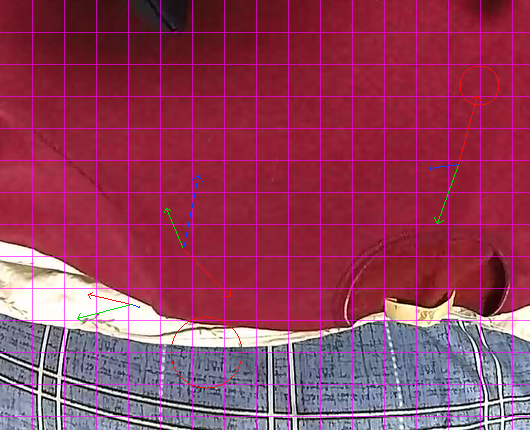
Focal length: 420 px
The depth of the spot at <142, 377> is 25.4cm.
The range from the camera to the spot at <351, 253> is 19.7cm.
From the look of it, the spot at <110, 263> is 21.4cm from the camera.
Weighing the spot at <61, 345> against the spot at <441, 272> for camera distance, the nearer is the spot at <441, 272>.
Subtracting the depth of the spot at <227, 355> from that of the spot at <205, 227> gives -8.1cm.
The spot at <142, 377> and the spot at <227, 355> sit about 5.9cm from each other.
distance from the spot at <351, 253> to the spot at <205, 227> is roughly 6.9cm
